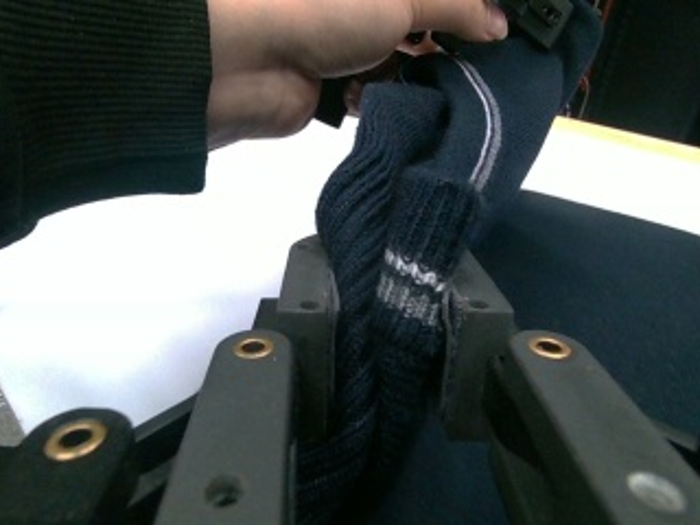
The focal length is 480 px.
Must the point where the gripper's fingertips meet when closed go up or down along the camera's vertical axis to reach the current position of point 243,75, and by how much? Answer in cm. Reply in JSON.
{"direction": "up", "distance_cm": 6.8}

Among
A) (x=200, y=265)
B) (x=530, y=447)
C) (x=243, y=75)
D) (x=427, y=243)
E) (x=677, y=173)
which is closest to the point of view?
(x=530, y=447)

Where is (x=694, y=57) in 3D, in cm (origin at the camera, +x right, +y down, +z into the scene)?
(98.8, -58.8, 138.5)

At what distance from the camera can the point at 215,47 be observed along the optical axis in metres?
0.14

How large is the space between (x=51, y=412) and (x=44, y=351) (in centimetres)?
4.7

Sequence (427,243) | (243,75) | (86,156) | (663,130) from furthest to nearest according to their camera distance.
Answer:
(663,130) → (243,75) → (86,156) → (427,243)

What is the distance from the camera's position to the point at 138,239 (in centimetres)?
31.9

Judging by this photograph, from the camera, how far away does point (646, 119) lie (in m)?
1.58

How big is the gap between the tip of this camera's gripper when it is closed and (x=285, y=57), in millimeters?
94

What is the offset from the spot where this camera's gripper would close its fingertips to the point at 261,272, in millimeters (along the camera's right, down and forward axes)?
(-58, -1, 169)

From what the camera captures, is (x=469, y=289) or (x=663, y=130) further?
(x=663, y=130)

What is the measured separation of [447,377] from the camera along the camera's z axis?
83 mm

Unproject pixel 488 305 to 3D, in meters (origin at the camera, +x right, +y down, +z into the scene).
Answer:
(0.024, 0.007, 0.082)

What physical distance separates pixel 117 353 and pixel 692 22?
1761 millimetres

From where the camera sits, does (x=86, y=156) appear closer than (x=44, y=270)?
Yes

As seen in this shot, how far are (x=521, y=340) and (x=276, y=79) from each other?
130mm

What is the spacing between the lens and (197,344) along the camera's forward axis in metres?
0.23

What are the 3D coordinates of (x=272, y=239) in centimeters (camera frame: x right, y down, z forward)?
(-5.1, -1.5, 31.1)

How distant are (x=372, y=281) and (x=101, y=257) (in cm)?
26.9

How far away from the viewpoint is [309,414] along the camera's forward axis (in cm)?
8.0

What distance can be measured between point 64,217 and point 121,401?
19.9 cm

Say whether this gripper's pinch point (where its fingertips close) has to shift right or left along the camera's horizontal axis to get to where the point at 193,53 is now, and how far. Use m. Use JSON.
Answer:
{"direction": "left", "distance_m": 0.049}

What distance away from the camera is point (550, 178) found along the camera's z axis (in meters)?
0.39

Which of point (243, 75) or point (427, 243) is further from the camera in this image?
point (243, 75)

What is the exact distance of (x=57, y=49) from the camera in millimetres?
107

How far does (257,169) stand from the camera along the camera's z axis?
0.40 meters

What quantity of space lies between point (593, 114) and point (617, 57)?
0.690 feet
